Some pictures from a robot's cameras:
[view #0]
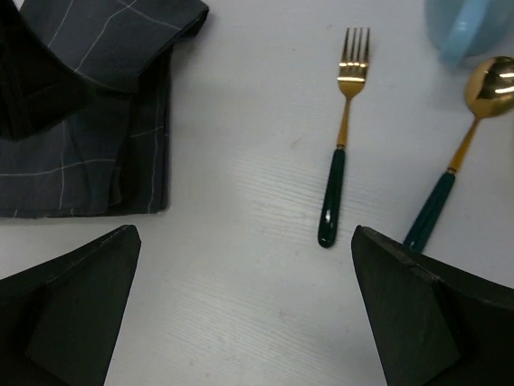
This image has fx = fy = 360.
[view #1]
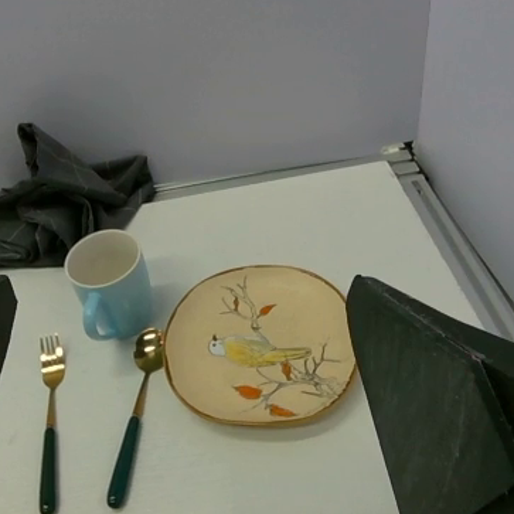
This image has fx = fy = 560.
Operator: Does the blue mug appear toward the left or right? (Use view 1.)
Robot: Left.
